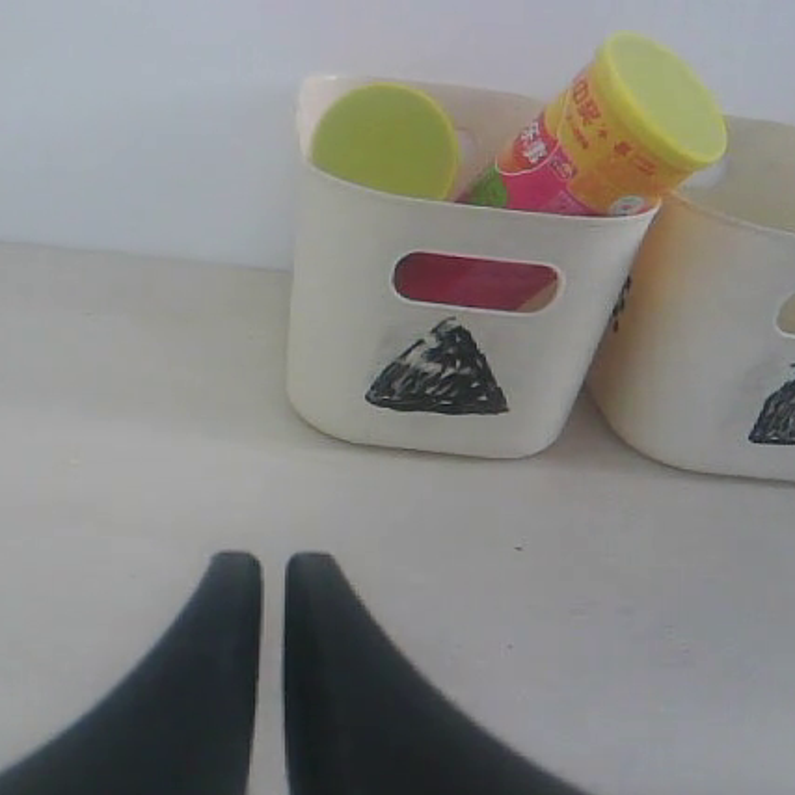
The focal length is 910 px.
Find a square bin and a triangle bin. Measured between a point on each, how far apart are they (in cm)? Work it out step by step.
Square bin: at (758, 336), depth ≈ 44.4 cm
Triangle bin: at (440, 282), depth ≈ 42.9 cm
Difference in the image plane ≈ 15.7 cm
Depth difference = 44.4 − 42.9 = 1.5 cm
Straight-line distance = √(difference in the image plane² + depth difference²) = √(15.7² + 1.5²) = 15.8 cm
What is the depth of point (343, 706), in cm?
7.8
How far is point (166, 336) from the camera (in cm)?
57.6
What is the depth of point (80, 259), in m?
0.66
